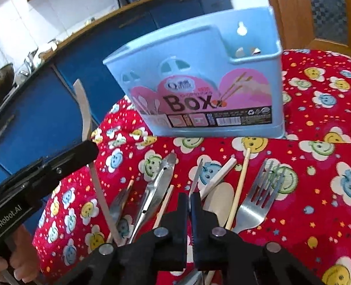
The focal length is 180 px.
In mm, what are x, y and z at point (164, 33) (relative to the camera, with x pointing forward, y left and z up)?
(188, 16, 134)

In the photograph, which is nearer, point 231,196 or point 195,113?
point 231,196

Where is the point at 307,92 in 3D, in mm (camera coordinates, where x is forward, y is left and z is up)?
(207, -197, 80)

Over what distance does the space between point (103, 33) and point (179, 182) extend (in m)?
0.638

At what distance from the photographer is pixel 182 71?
15.7cm

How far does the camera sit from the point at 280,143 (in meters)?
0.159

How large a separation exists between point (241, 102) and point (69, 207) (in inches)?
11.46

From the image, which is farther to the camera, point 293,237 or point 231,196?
point 231,196

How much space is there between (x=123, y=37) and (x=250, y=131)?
2.151 ft

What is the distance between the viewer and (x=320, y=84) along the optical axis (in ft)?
0.661

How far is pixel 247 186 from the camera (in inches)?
6.00

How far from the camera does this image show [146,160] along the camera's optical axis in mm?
226

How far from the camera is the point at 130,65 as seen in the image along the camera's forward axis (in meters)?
0.175

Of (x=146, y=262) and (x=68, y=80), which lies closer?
(x=146, y=262)

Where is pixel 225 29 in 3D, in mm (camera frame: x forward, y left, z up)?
(161, -52, 125)

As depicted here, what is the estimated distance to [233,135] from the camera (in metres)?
0.197

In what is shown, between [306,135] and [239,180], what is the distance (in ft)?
0.337

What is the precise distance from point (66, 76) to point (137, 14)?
0.386 metres

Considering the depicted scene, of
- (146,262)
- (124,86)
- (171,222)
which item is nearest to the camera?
(146,262)

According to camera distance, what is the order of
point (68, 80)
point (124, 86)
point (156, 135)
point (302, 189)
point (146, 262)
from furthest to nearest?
point (68, 80), point (156, 135), point (124, 86), point (302, 189), point (146, 262)

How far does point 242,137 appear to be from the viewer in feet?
0.609

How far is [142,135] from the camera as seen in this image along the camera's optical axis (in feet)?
0.976

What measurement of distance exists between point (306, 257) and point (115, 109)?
1.536 feet
